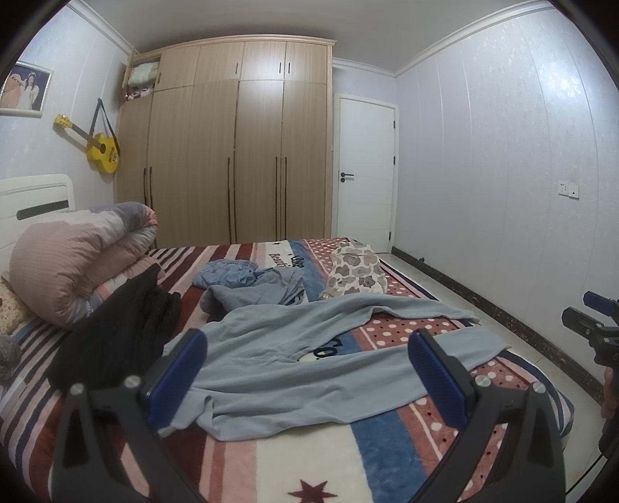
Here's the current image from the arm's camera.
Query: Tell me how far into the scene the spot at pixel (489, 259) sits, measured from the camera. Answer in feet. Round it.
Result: 5
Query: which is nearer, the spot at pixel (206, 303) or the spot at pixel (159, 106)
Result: spot at pixel (206, 303)
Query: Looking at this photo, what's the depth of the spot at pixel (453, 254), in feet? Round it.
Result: 7
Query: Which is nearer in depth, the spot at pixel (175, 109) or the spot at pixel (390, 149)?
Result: spot at pixel (175, 109)
